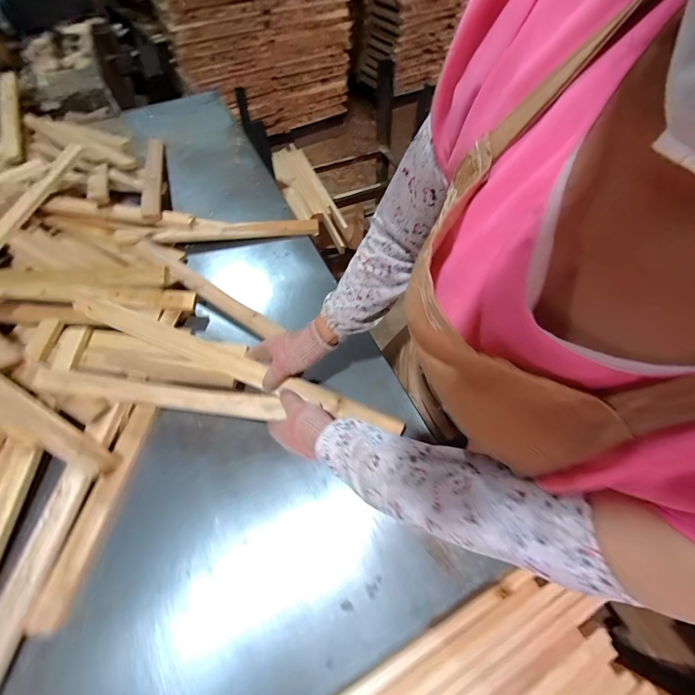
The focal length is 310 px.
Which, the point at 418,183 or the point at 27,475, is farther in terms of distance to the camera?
the point at 27,475

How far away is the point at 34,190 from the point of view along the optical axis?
0.809m

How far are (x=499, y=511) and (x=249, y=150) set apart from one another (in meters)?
1.173

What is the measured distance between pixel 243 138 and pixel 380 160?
0.672 metres

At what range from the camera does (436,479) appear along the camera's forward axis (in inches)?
12.43

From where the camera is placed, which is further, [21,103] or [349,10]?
[349,10]

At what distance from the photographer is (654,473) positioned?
0.465 ft

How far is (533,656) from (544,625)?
1.41 inches

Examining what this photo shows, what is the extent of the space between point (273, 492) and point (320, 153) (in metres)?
2.296

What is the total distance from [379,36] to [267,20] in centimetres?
90.0

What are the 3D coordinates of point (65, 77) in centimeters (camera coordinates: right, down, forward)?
(-100.2, -95.8, 108.3)

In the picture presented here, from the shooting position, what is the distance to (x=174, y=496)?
0.498 meters

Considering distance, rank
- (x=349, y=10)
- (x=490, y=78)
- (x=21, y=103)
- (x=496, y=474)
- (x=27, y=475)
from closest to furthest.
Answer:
(x=490, y=78) → (x=496, y=474) → (x=27, y=475) → (x=21, y=103) → (x=349, y=10)

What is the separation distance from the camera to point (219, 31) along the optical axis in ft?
4.943

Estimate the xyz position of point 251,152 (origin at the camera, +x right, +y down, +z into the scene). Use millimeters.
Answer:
(-315, -638, 1000)

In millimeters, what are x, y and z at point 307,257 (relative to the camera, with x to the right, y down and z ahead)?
(-103, -235, 796)

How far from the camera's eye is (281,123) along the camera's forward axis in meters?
1.972

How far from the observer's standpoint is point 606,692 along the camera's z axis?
349 millimetres

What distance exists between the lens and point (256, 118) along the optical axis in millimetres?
1885

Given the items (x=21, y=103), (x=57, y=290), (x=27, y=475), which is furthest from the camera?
(x=21, y=103)

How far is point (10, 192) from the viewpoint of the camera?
779 mm

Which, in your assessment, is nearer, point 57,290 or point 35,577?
point 35,577

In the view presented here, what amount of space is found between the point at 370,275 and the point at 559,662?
526 mm
